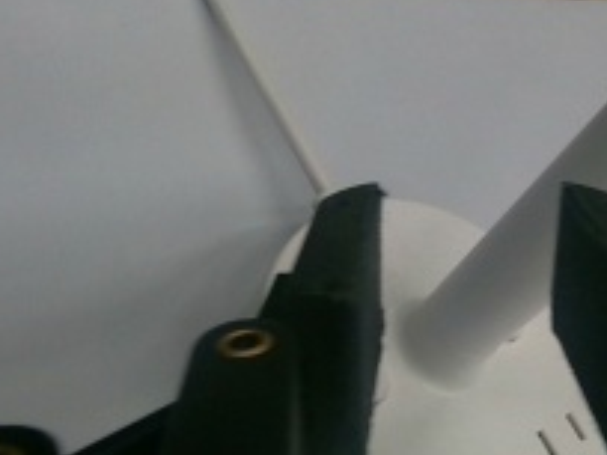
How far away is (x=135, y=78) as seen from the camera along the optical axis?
0.776 ft

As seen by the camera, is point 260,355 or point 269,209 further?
point 269,209

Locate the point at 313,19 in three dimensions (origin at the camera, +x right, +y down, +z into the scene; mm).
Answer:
(5, -95, 291)

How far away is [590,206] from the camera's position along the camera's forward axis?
0.09m

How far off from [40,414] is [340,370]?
0.374ft

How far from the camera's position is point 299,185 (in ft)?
0.77

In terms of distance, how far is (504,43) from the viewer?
13.25 inches

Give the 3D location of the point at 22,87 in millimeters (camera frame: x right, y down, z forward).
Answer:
(-88, -45, 219)

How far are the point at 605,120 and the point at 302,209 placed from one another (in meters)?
0.13

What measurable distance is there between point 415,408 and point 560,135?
0.20m

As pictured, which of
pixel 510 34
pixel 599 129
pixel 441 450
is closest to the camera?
pixel 599 129

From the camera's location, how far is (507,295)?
13.9 centimetres

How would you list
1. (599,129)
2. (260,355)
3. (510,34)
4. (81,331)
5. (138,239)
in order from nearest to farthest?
(260,355) < (599,129) < (81,331) < (138,239) < (510,34)

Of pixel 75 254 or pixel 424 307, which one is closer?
pixel 424 307

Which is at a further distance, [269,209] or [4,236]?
[269,209]

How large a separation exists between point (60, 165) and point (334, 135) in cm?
9.8

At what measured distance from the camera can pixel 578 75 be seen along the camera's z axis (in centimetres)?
34.6

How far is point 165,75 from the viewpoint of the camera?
0.24 m

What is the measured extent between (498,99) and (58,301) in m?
0.22

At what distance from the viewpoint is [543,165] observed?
0.29 m

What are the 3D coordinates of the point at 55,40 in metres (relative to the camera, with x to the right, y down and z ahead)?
(-0.084, -0.065, 0.235)

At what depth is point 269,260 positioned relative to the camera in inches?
8.32

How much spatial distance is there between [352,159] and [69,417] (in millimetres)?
131
